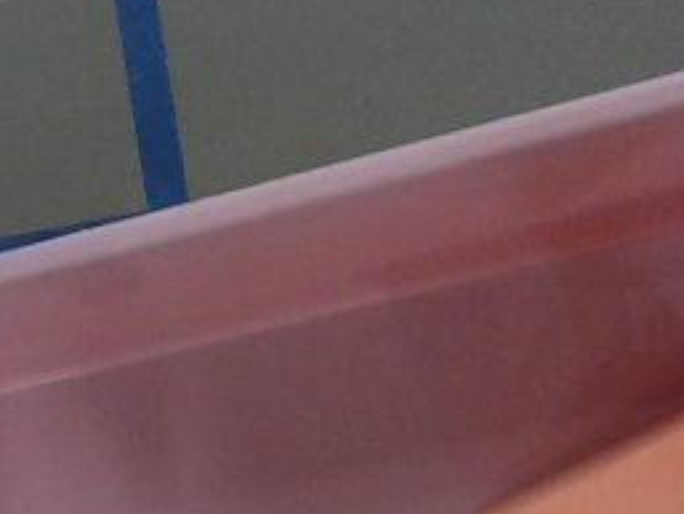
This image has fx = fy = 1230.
Pixel x=328, y=155 sits 0.274 m from the camera.
The range from the camera to pixel x=288, y=73 is 0.278 m.
As the crow flies, pixel x=632, y=331 to pixel x=288, y=73 is 0.095 m.
